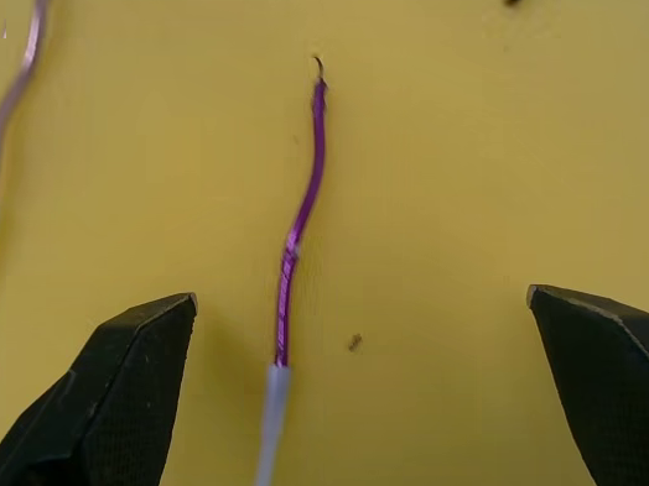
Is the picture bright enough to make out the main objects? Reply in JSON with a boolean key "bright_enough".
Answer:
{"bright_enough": true}
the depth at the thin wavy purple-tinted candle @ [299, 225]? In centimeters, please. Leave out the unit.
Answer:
11.9
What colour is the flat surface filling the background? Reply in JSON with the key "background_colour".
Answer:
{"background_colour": "yellow"}
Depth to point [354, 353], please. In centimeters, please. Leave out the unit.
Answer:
11.2
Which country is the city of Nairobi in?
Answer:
Kenya
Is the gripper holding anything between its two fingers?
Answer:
No, the fingers are apart and not gripping anything.
